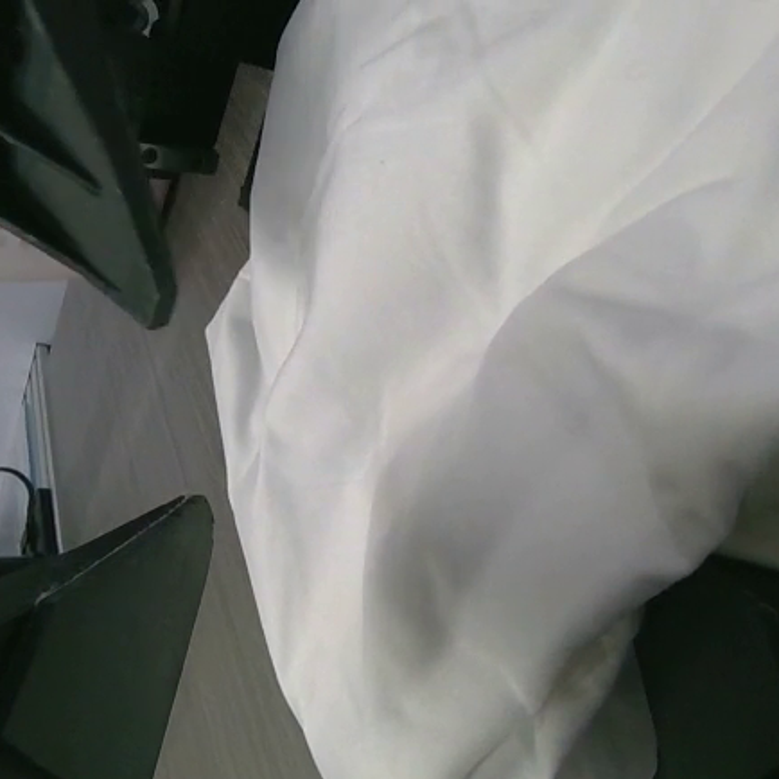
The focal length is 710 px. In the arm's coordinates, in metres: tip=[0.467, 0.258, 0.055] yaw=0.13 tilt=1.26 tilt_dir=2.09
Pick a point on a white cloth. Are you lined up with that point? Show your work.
White cloth: at (612, 291)
Where the gripper would land if it went straight down: (409, 514)
Offset right in the image ≈ 0.054 m
Offset up in the image ≈ 0.032 m
Image right, in the arm's axes = (cos(yaw), sin(yaw)) = (cos(0.13), sin(0.13)) = (0.992, 0.130)
Image up, in the arm's axes = (-sin(yaw), cos(yaw)) = (-0.130, 0.992)
Move = offset right × image right + offset up × image up = 0.054 × (0.992, 0.130) + 0.032 × (-0.130, 0.992) = (0.049, 0.039) m
Goal = tip + move = (0.467, 0.258) + (0.049, 0.039) = (0.516, 0.297) m
Length of the move = √(0.049² + 0.039²) = 0.063 m
Lined up (within 0.02 m)? 0.063 ≥ 0.02, so no
